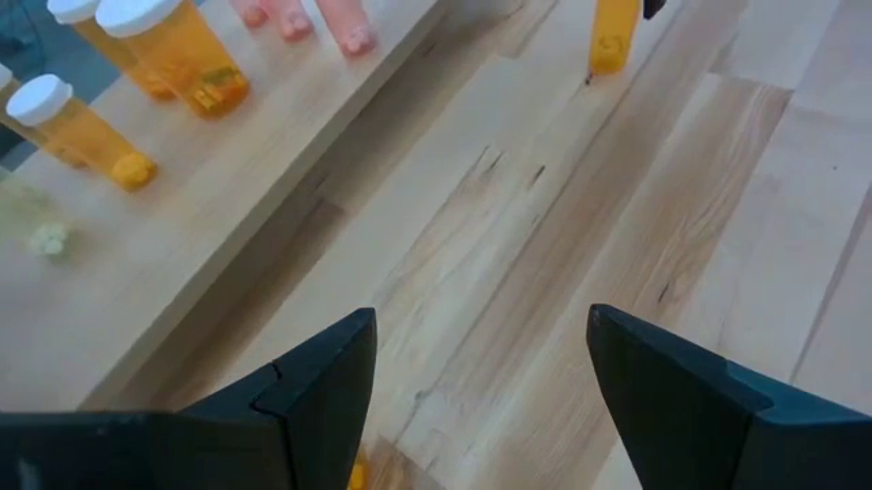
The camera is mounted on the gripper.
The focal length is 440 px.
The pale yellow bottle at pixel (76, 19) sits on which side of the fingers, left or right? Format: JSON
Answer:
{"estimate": "left"}
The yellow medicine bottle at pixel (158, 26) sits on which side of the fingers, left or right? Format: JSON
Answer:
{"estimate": "left"}
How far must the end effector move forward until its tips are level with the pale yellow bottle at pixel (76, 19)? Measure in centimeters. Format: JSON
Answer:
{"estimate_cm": 16.8}
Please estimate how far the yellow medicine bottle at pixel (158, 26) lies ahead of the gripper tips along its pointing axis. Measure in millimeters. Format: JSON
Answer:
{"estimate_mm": 145}
